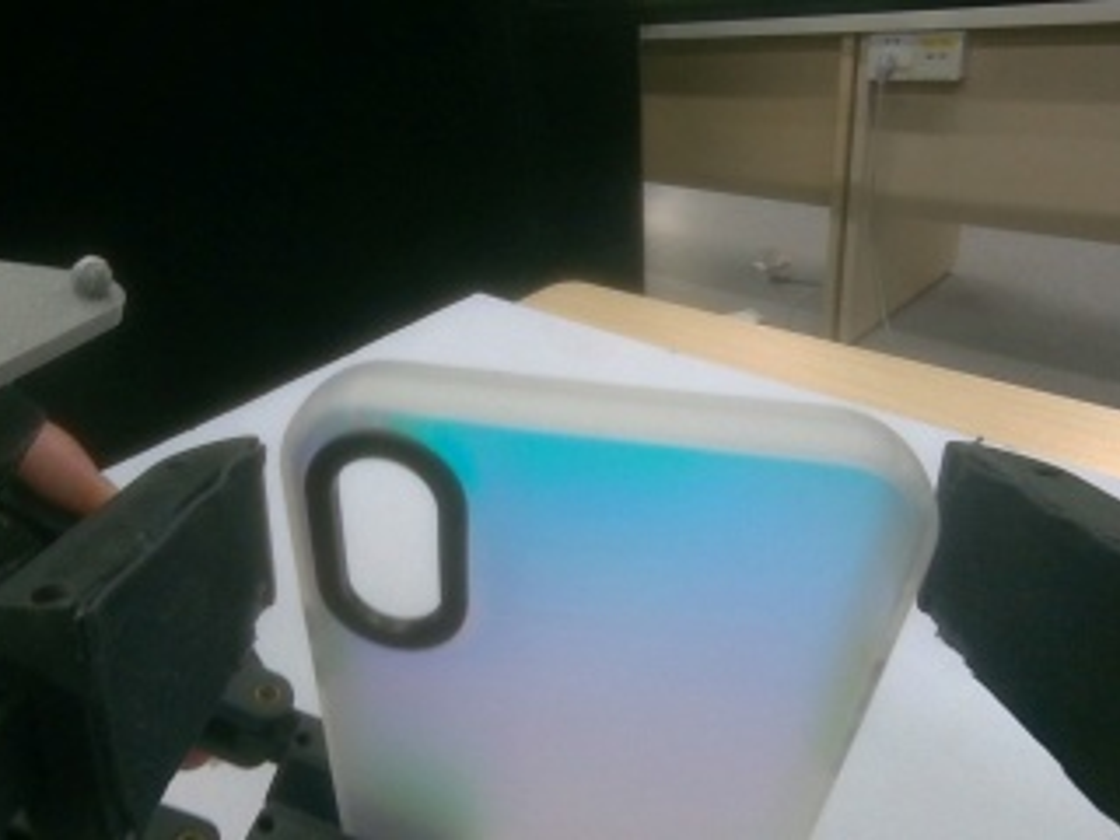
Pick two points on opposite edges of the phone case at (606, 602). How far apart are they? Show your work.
Physical size ~ 6.1 cm
Opposite edges: (306, 602), (908, 602)
Apparent size = 908 - 306 = 602 px
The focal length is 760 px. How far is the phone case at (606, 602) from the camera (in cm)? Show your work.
Distance = focal length * physical size / apparent size = 760 * 6.1 / 602 = 7.7 cm
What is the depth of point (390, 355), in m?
0.538
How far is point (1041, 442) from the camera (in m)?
0.392
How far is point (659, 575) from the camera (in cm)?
7.7
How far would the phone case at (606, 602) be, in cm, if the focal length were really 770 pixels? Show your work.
Distance = focal length * physical size / apparent size = 770 * 6.1 / 602 = 7.8 cm
